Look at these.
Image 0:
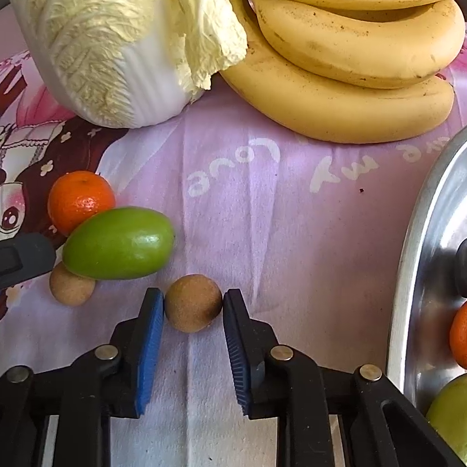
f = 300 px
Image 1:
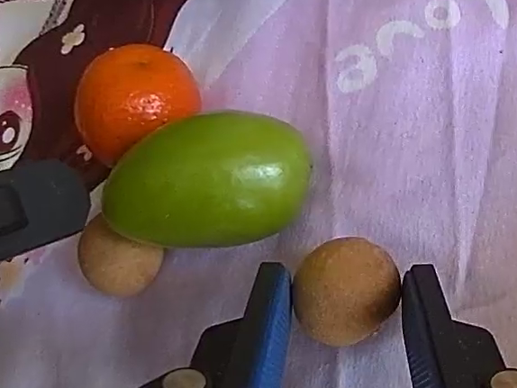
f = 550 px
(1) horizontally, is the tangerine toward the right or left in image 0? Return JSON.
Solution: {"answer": "left"}
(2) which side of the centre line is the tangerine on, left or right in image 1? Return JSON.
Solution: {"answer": "left"}
